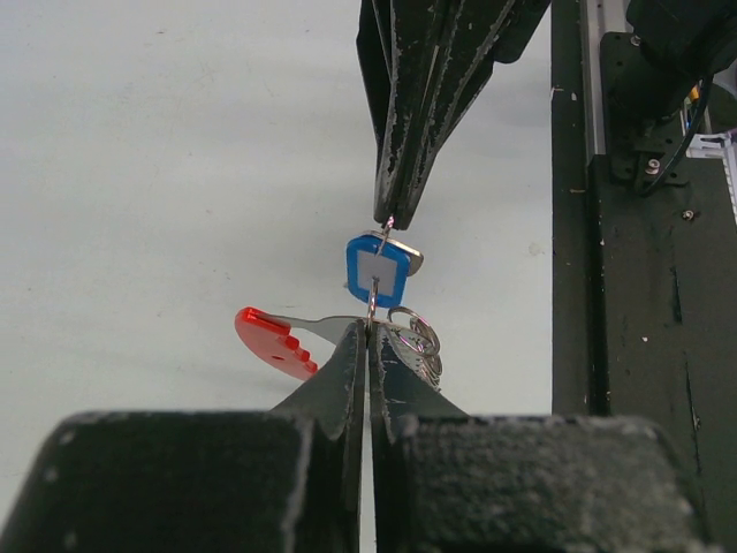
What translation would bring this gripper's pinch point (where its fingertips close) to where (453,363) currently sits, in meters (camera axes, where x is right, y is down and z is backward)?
(0.067, 0.050, -0.216)

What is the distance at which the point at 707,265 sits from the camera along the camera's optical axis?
1.256 feet

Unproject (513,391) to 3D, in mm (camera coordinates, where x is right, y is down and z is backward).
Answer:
(111, 88, -355)

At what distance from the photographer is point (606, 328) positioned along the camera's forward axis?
36.7 cm

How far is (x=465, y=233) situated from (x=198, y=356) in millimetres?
259

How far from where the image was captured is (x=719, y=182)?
1.361 ft

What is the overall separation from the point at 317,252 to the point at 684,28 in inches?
13.40

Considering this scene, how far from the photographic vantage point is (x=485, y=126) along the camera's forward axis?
464 millimetres

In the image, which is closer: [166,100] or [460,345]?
[460,345]

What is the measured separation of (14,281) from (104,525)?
50.5 cm

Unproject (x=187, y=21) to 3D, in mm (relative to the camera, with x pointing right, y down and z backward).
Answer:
(-229, -320, -551)

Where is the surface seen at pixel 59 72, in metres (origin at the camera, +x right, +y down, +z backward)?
(-0.370, -0.246, -0.526)

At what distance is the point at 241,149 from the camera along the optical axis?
0.467 metres

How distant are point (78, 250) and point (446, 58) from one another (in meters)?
0.434

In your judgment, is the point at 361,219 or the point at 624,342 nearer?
the point at 624,342

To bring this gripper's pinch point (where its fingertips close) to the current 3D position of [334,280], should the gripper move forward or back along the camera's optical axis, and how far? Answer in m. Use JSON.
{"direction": "forward", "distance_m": 0.252}

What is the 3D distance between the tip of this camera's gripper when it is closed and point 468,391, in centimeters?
23.1

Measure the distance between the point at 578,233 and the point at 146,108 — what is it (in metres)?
0.474

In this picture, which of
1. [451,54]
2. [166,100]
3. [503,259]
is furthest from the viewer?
[166,100]

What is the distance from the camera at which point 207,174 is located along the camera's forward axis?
456 millimetres

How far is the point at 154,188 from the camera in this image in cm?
45.3

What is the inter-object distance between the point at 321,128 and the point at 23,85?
36.3cm

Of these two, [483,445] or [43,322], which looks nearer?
[483,445]

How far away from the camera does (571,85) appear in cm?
49.0

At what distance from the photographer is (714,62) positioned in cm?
35.0

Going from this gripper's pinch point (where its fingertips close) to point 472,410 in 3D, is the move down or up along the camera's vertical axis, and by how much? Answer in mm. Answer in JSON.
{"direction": "down", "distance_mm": 84}

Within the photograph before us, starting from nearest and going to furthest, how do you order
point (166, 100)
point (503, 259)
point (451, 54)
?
point (451, 54) < point (503, 259) < point (166, 100)
